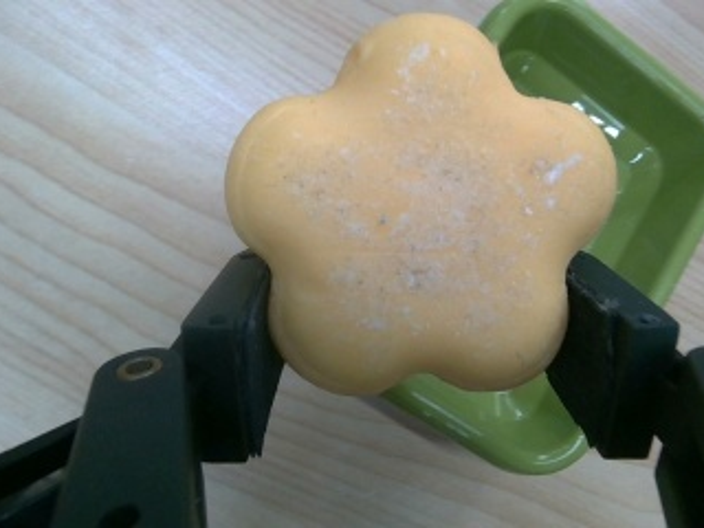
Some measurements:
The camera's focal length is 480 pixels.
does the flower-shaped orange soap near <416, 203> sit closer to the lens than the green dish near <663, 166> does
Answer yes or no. Yes.
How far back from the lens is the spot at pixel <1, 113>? 15.3cm.
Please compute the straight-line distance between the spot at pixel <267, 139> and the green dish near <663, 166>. 13.2cm.
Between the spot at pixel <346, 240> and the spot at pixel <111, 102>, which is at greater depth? The spot at pixel <111, 102>.
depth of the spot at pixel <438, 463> 16.3cm.
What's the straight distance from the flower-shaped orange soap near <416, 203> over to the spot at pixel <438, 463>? 12.1cm.
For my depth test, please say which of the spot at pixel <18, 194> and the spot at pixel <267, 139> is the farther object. The spot at pixel <18, 194>.
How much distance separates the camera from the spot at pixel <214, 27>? 16.2cm.
